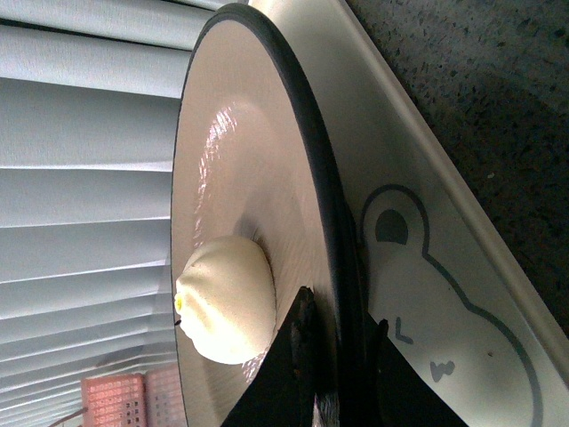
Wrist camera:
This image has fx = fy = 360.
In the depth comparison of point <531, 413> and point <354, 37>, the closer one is point <531, 413>.
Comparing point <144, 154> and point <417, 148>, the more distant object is point <144, 154>.
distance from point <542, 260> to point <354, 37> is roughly 9.9cm
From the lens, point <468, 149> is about 9.9cm away.
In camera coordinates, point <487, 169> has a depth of 9.4cm.
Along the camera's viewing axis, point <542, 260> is 8.3cm out.
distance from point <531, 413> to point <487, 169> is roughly 6.0cm
